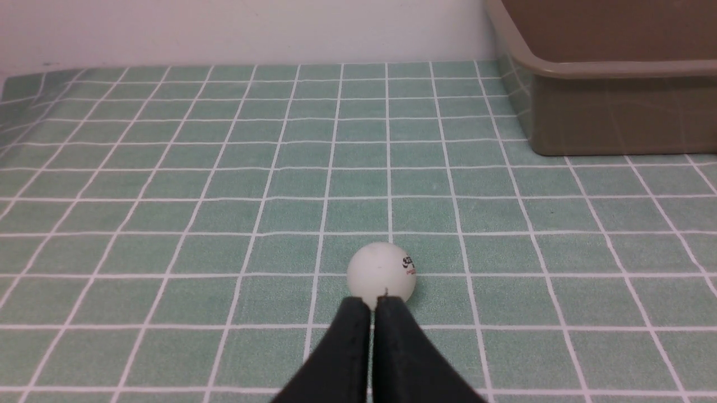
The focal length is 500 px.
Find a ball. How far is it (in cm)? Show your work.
Pixel: (382, 267)
Opposite edges: (347, 284), (414, 264)
Apparent size = √((414 − 347)² + (284 − 264)²) = 70 px
Actual size ≈ 3.8 cm
Distance from the camera = focal length × actual size ÷ apparent size = 500 × 3.8 ÷ 70 = 27.1 cm
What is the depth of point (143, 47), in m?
0.533
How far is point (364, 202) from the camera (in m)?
0.359
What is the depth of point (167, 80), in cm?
51.9
